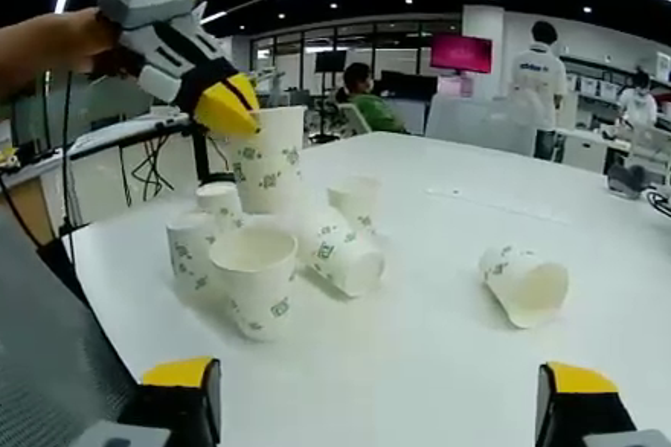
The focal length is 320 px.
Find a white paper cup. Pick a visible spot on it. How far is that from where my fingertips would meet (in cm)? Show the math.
Where the fingertips would meet: pixel (402, 343), depth ≈ 12.8 cm
White paper cup: pixel (353, 199), depth ≈ 37.5 cm
Ahead = object depth - fingertip depth = 37.5 - 12.8 = 24.7 cm
Right of the fingertips ≈ -3.8 cm
Down from the fingertips ≈ -7.1 cm
Total distance = sqrt(ahead^2 + right^2 + down^2) = sqrt(24.7^2 + (-3.8)^2 + (-7.1)^2) = 26.0 cm
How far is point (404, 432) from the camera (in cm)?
18.2
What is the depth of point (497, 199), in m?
0.639
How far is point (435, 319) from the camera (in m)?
0.297
